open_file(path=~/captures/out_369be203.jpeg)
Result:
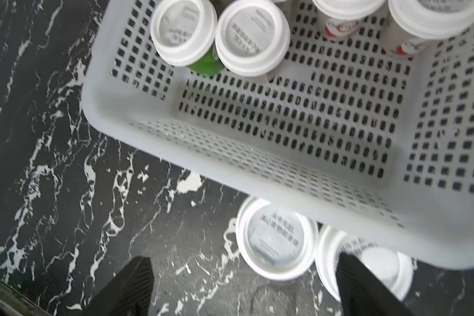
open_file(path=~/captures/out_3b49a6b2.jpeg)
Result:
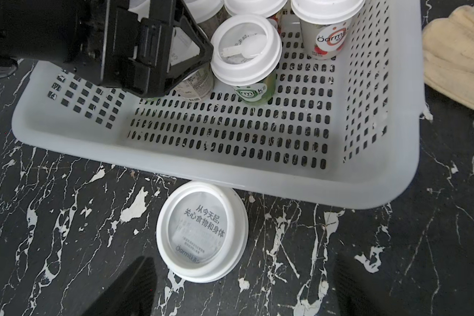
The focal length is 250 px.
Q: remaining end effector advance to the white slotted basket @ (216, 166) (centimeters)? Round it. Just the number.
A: 8
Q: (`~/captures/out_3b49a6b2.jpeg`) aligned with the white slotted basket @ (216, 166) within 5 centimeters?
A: Yes.
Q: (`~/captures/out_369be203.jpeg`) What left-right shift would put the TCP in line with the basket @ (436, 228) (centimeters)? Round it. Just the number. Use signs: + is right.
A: 14
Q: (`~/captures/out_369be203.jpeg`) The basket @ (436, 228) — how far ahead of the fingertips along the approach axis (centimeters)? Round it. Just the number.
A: 7
